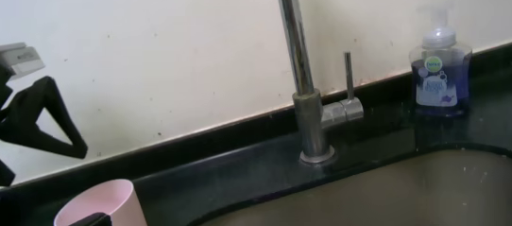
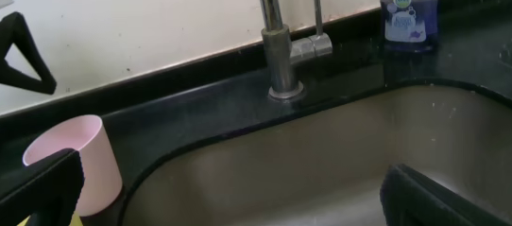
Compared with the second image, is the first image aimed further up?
yes

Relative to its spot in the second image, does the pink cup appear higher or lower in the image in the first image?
lower

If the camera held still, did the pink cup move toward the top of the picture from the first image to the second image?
yes

